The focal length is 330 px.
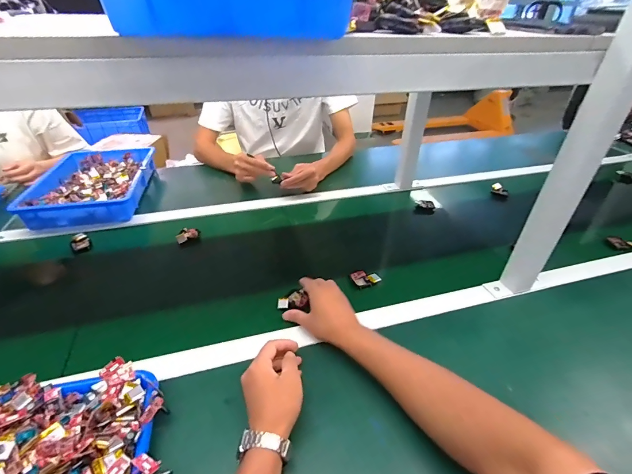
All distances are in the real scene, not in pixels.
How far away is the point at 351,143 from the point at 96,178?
0.741 metres

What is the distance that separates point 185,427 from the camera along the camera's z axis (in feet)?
1.380

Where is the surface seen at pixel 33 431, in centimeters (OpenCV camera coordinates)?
(-29.6, 20.4, 34.7)

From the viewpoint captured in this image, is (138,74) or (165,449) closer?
(138,74)

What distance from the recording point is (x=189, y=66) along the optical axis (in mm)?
316

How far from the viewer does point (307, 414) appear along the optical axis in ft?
1.392

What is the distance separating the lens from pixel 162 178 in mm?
1012

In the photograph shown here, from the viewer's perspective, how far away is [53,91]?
0.300m

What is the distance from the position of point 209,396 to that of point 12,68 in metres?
0.416

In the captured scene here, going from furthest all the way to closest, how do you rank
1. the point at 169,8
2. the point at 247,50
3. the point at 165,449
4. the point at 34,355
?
1. the point at 34,355
2. the point at 165,449
3. the point at 247,50
4. the point at 169,8

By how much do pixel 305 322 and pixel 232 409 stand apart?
0.510 feet

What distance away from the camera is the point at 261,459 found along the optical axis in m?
0.347

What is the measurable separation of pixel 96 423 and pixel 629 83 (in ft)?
2.535

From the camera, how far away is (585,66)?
1.444ft

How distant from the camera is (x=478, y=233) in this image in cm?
87.5

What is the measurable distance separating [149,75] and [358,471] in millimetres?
475

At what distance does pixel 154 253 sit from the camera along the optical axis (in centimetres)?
77.2

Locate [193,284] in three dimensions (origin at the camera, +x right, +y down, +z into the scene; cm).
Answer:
(-30.3, 11.7, 81.7)

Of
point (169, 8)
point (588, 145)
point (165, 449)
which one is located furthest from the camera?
point (588, 145)

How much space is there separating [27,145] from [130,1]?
3.243ft

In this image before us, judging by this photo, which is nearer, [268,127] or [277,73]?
[277,73]

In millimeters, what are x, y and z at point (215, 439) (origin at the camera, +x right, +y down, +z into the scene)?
(-126, 255, 416)
